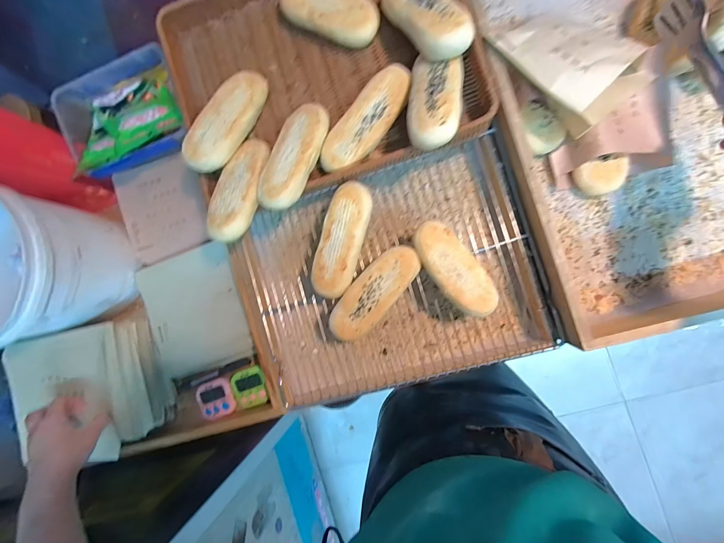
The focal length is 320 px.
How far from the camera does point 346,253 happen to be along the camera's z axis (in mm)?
431

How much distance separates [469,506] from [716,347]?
1525 mm

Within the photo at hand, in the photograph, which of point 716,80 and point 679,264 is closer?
point 716,80

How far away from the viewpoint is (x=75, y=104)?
528mm

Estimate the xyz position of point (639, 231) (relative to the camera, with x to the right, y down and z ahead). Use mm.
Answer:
(378, -55, 436)

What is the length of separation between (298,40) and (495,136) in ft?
1.032

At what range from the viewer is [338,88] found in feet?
1.504

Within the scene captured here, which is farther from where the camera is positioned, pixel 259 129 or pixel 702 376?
pixel 702 376

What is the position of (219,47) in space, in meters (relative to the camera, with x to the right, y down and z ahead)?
(-0.214, -0.338, 0.482)

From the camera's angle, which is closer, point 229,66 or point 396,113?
point 396,113

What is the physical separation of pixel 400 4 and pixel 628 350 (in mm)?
1384

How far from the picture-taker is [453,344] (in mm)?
484

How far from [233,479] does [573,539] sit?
2.665 ft

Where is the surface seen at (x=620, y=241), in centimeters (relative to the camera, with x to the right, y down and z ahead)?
(35.8, -4.2, 44.2)

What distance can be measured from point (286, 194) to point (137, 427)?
0.448 m

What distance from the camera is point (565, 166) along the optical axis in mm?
438

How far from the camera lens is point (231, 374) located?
553 mm

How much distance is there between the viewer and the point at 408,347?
50.1 cm

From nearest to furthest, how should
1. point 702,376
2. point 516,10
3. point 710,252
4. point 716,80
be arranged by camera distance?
point 716,80 → point 710,252 → point 516,10 → point 702,376

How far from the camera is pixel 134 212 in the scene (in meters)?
0.547

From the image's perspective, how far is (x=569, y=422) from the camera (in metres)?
1.271

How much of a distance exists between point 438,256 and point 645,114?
320mm

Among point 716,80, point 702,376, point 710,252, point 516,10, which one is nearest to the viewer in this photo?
point 716,80
